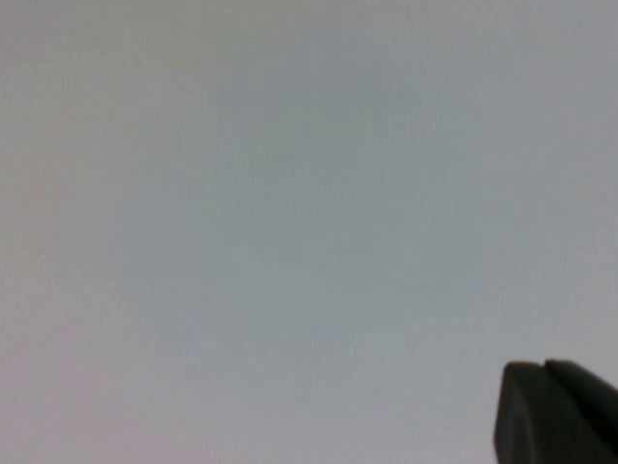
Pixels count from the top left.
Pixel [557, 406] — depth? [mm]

It's about 94mm away.

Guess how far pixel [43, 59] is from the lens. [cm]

Roughly 31.9cm from the viewpoint.

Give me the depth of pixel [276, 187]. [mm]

About 324mm from the camera.

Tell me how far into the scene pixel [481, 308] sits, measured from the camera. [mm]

The depth is 329mm.

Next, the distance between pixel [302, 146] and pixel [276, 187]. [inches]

Looks like 1.0in.

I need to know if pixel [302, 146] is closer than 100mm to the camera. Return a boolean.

false

